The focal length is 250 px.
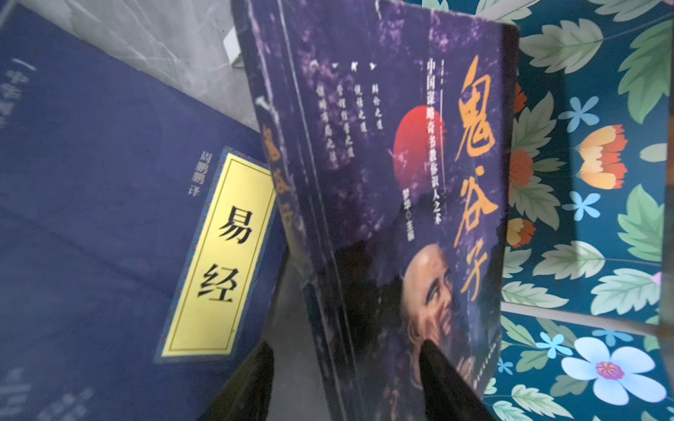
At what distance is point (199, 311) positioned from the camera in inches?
4.90

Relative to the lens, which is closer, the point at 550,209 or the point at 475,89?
the point at 475,89

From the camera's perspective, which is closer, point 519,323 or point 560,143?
point 560,143

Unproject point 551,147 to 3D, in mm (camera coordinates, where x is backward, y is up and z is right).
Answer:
(-283, 67, 244)

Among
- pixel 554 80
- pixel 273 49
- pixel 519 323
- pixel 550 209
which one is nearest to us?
pixel 273 49

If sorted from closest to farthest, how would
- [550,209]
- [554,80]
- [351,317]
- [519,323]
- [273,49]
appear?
[273,49], [351,317], [554,80], [550,209], [519,323]

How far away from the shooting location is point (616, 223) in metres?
0.268

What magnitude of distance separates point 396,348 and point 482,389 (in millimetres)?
114

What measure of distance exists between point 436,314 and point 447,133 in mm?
83

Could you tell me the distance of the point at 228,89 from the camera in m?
0.149

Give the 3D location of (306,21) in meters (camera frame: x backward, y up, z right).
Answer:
(-0.070, 0.049, -0.008)

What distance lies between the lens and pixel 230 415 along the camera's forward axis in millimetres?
63

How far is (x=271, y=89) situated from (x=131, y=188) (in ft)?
0.268

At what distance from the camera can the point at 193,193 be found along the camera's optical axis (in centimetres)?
12.2

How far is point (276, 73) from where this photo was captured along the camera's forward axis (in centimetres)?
6.7

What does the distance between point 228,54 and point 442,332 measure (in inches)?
7.30

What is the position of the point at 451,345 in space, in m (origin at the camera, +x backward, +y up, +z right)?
(-0.140, -0.070, 0.064)

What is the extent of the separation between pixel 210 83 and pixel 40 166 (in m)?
0.080

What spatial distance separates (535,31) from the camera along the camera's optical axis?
0.263 meters

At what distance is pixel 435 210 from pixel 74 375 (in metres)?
0.153

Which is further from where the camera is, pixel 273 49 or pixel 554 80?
pixel 554 80

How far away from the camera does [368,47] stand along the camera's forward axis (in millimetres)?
83

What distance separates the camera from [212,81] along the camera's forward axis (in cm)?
14.2
